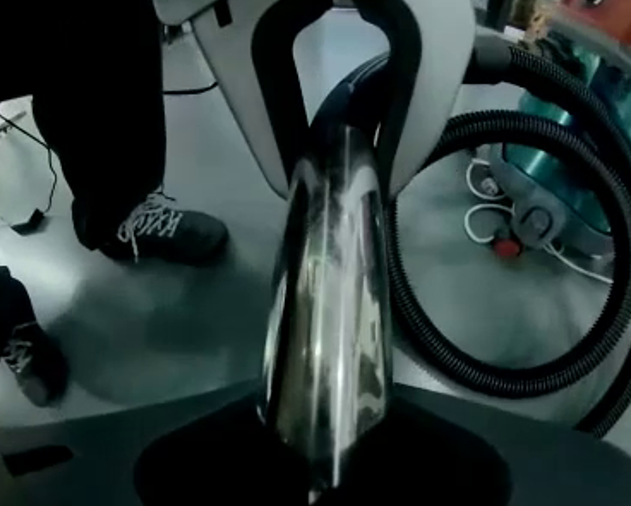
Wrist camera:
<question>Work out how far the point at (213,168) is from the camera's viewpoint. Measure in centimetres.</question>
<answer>Roughly 58.1 centimetres.</answer>
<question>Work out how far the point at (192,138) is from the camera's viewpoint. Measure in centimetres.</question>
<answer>Roughly 67.3 centimetres.</answer>
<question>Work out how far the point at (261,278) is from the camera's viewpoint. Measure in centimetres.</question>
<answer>Roughly 41.1 centimetres.</answer>
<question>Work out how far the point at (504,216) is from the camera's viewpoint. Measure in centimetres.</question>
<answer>Roughly 43.9 centimetres.</answer>
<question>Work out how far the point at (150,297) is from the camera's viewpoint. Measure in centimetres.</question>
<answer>Roughly 40.1 centimetres.</answer>
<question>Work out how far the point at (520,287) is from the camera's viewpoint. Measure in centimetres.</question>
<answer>Roughly 37.0 centimetres.</answer>
